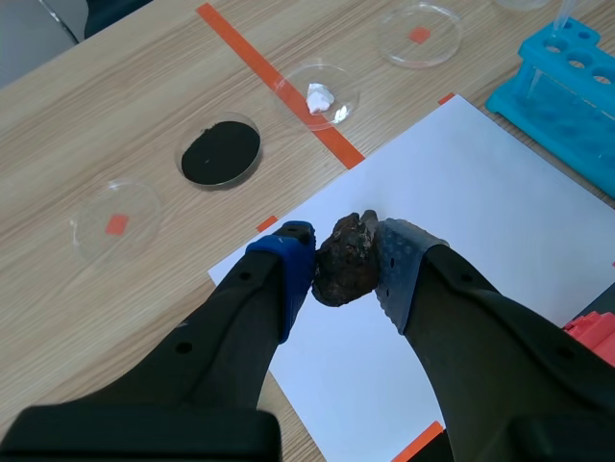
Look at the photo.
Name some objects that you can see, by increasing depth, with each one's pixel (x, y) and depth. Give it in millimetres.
- white paper sheet: [361, 393], 275 mm
- blue test tube rack: [561, 94], 339 mm
- red plastic object: [116, 225], 363 mm
- clear petri dish: [121, 219], 366 mm
- crumpled white paper: [319, 99], 378 mm
- black powder: [225, 150], 380 mm
- clear petri dish: [346, 91], 394 mm
- clear petri dish: [420, 35], 412 mm
- red plastic object: [420, 35], 412 mm

